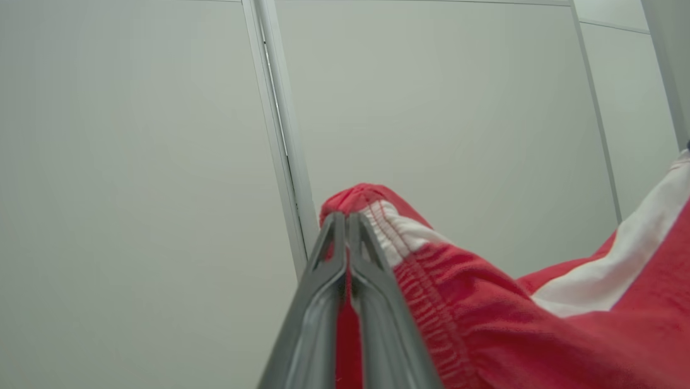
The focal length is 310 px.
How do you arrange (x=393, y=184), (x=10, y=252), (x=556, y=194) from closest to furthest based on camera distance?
(x=10, y=252) → (x=393, y=184) → (x=556, y=194)

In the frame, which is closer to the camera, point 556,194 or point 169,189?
point 169,189

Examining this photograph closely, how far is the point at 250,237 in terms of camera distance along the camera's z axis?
0.65m

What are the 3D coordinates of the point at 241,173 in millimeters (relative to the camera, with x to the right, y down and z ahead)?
(-217, -44, 656)

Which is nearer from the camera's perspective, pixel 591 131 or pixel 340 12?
pixel 340 12

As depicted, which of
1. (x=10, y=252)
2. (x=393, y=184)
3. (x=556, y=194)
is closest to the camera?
(x=10, y=252)

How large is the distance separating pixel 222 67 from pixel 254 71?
2.61 inches

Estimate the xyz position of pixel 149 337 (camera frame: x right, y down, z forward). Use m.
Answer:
(-0.361, 0.264, 0.562)

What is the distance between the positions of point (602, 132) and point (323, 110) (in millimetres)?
941

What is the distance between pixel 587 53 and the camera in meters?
0.95

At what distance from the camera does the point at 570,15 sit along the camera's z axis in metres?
1.03

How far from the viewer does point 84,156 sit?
0.55 metres

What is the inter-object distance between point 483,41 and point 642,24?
662 mm

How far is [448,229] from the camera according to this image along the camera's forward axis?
813mm

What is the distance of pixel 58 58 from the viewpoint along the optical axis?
21.80 inches

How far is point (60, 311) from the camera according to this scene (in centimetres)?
51.7

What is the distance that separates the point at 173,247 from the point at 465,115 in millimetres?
797

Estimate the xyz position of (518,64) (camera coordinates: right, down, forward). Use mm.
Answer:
(541, -405, 944)

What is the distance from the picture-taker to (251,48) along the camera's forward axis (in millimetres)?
689

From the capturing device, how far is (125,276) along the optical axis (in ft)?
1.84

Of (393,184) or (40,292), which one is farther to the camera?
(393,184)

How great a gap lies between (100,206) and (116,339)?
0.24 meters

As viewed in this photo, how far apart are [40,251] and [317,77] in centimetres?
62.9
